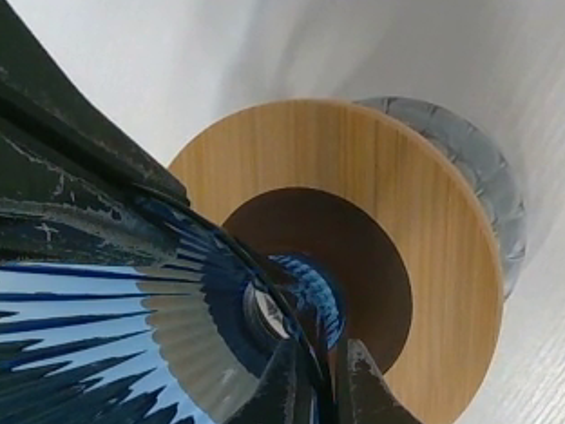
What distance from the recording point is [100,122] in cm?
12.3

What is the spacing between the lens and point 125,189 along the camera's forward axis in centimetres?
13.0

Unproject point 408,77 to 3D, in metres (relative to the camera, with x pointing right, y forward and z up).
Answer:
(0.053, 0.299, 0.056)

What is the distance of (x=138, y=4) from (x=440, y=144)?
0.542ft

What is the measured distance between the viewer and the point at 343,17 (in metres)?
0.305

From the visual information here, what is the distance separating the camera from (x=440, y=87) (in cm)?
29.4

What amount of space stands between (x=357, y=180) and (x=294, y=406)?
114 millimetres

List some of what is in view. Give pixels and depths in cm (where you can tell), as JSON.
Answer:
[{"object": "dripper", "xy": [91, 357], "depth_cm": 18.2}, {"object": "wooden ring", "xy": [415, 221]}, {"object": "grey cup", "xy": [491, 185], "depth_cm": 26.6}]

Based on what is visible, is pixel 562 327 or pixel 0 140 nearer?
pixel 0 140

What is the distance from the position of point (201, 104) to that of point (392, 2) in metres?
0.100

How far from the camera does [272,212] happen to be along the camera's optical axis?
21.6 centimetres

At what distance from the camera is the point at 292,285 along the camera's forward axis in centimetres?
19.2

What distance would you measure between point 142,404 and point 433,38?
0.618ft

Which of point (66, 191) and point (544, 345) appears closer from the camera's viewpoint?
point (66, 191)

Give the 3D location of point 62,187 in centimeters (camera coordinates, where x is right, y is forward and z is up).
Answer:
(-3.4, 11.3, 0.4)

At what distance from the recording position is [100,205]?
12.1cm

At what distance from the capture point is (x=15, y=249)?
5.24 inches

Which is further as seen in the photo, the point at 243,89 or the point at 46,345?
the point at 243,89
